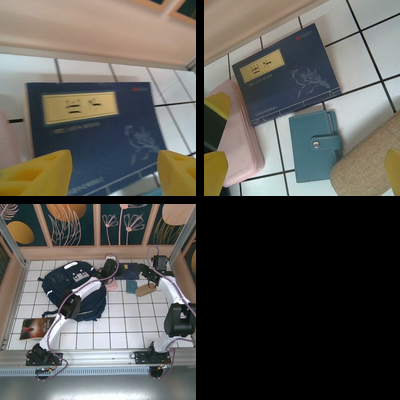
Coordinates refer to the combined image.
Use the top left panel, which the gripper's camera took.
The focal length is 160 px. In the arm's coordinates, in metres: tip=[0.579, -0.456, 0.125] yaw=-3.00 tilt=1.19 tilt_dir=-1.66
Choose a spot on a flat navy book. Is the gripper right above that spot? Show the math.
Flat navy book: at (92, 130)
Going straight down, the gripper lands at: (64, 186)
Offset right in the image ~ 0.015 m
Offset up in the image ~ 0.056 m
Image right, in the arm's axes = (cos(yaw), sin(yaw)) = (cos(-3.00), sin(-3.00)) = (-0.990, -0.141)
Image up, in the arm's axes = (-sin(yaw), cos(yaw)) = (0.141, -0.990)
Move = offset right * image right + offset up * image up = 0.015 * (-0.990, -0.141) + 0.056 * (0.141, -0.990) = (-0.007, -0.058) m
New position = tip + move = (0.579, -0.456) + (-0.007, -0.058) = (0.572, -0.514) m
Length of the move = sqrt((-0.007)**2 + (-0.058)**2) = 0.058 m
Lined up (within 0.02 m)? 0.058 >= 0.02, so no
